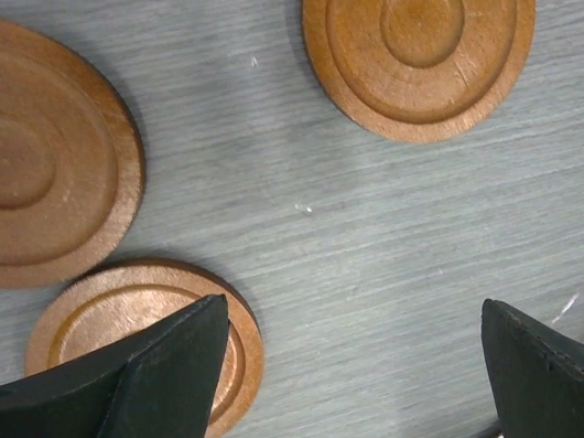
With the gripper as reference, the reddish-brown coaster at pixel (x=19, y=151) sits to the left.
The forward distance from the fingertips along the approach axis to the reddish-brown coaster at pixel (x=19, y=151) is 7.5cm.
